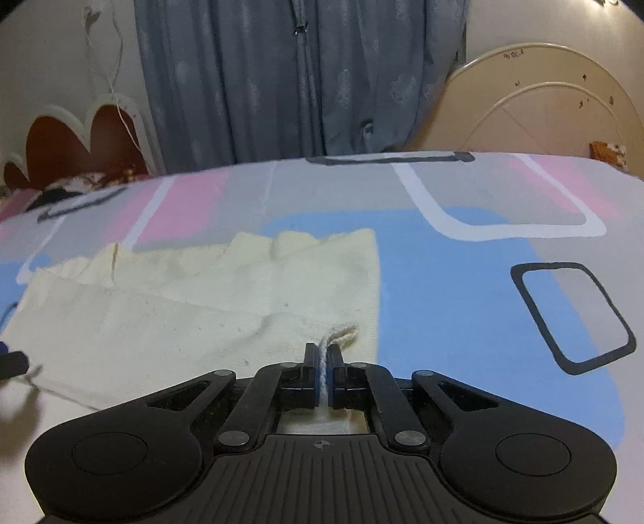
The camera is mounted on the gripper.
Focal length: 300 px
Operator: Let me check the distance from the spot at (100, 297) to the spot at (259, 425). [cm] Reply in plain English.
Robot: In the real scene, the spot at (100, 297) and the spot at (259, 425) are separated by 24.4 cm, point to point.
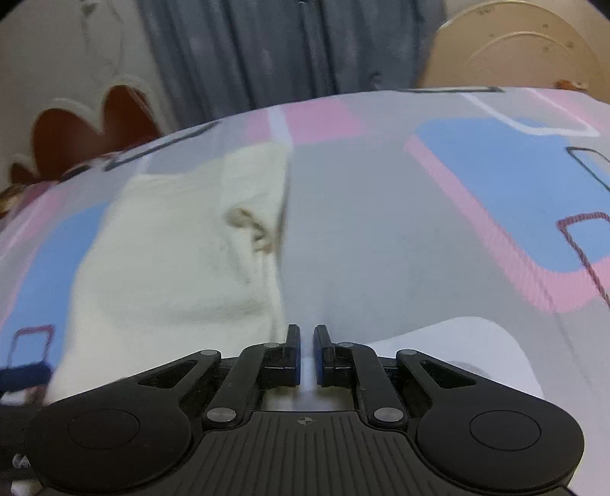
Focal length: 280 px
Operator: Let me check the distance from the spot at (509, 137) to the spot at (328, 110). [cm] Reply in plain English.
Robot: In the real scene, the spot at (509, 137) and the spot at (328, 110) are separated by 26.6 cm, point to point.
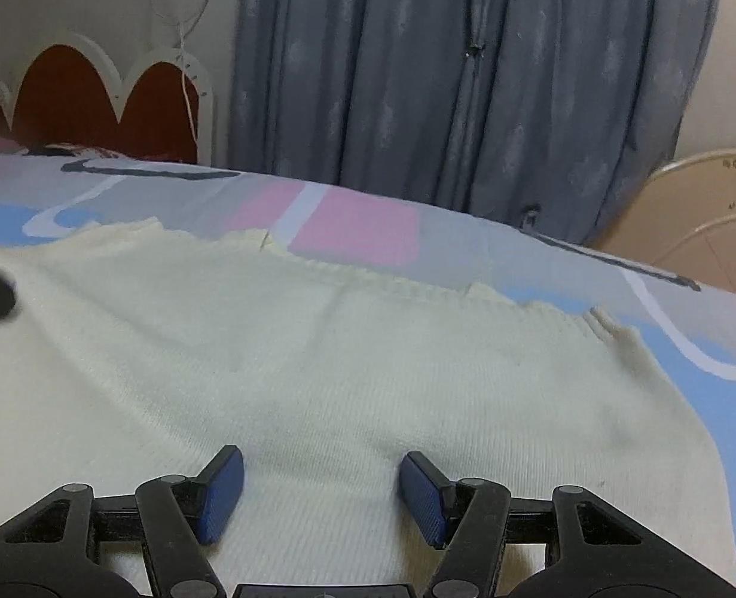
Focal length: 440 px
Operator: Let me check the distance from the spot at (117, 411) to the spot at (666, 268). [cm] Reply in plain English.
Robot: In the real scene, the spot at (117, 411) and the spot at (666, 268) are separated by 147.7 cm, point to point.
